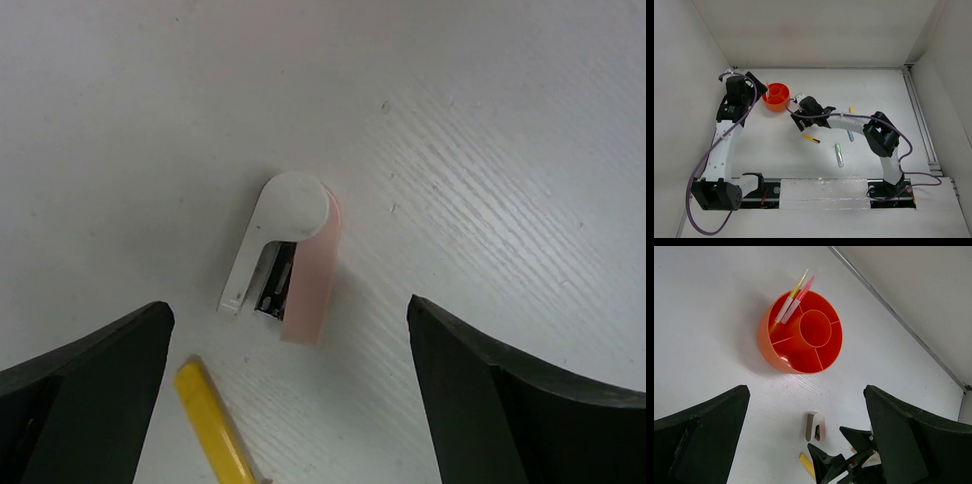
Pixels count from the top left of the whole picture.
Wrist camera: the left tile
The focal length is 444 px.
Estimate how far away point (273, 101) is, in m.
0.180
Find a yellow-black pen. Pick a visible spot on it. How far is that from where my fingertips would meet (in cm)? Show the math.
Where the fingertips would meet: pixel (288, 309), depth ≈ 14.9 cm
Yellow-black pen: pixel (219, 440), depth ≈ 19.2 cm
Ahead = object depth - fingertip depth = 19.2 - 14.9 = 4.3 cm
Right of the fingertips ≈ -3.2 cm
Down from the fingertips ≈ 6.3 cm
Distance = sqrt(ahead^2 + right^2 + down^2) = sqrt(4.3^2 + (-3.2)^2 + 6.3^2) = 8.3 cm
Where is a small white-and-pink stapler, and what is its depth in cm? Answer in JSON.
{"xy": [283, 258], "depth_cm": 16.7}
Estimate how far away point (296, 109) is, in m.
0.180
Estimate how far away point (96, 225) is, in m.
0.187
